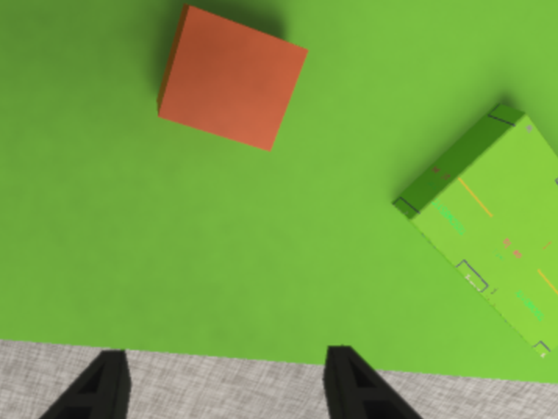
The scene depth at the block located at (x=228, y=78) is 228 millimetres.
From the look of it, the box located at (x=519, y=229) is 305 millimetres from the camera.
The surface at (x=416, y=311) lies at a distance from the box located at (x=519, y=229) of about 81 millimetres.
Between the block located at (x=228, y=78) and the surface at (x=457, y=132), the distance is 141 millimetres.
In camera coordinates, the surface at (x=314, y=28) has a depth of 265 millimetres.
